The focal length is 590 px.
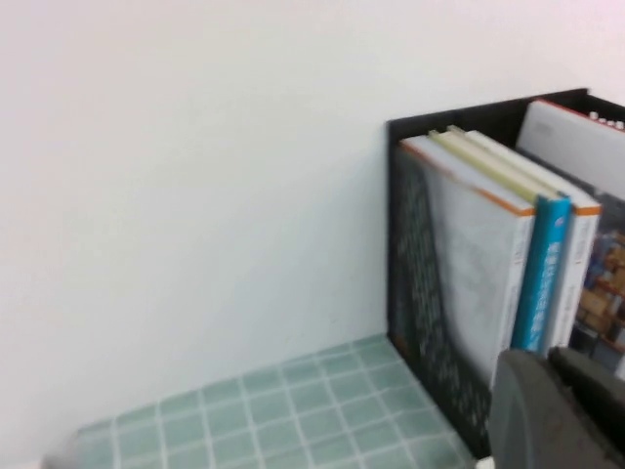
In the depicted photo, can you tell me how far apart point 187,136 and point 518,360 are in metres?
0.486

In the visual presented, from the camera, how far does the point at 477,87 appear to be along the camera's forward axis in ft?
2.052

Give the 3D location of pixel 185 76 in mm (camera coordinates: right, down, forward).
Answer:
(-114, -144, 525)

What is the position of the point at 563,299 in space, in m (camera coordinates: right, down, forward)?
(0.198, 0.047, 0.476)

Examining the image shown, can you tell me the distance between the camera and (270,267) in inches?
26.34

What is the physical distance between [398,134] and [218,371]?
0.358 meters

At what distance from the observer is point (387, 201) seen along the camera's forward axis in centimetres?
67.1

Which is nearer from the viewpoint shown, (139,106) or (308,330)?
(139,106)

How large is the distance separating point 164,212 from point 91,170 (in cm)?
7.9

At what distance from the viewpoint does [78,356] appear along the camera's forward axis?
64.4 centimetres

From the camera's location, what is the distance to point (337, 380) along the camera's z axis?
727mm

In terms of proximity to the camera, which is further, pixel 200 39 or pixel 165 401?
pixel 165 401

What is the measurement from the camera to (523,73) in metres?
0.636

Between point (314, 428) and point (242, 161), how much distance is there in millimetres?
308

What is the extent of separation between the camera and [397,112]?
61.2 centimetres

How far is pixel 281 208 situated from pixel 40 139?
0.237 metres

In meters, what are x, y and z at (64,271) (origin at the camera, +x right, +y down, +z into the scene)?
(-0.244, 0.030, 0.585)

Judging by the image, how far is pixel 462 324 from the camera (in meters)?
0.572

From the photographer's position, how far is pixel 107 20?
19.19 inches

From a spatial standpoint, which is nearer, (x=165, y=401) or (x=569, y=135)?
(x=569, y=135)

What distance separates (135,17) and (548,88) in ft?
1.429
